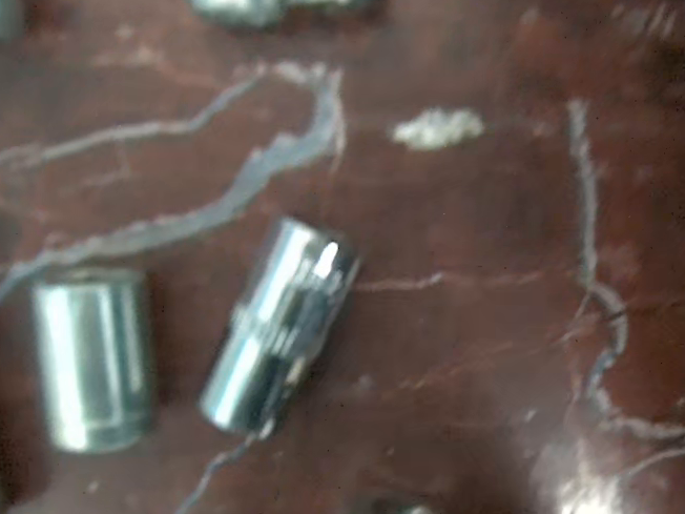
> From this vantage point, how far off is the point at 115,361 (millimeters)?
92 millimeters or so.
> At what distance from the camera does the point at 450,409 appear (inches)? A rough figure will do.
About 4 inches from the camera.
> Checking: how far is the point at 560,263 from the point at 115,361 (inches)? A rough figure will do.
About 2 inches, straight-line.
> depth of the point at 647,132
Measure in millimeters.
92 millimeters from the camera.
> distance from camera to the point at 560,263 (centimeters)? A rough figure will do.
10 centimeters, roughly.
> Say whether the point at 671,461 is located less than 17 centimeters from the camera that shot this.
yes
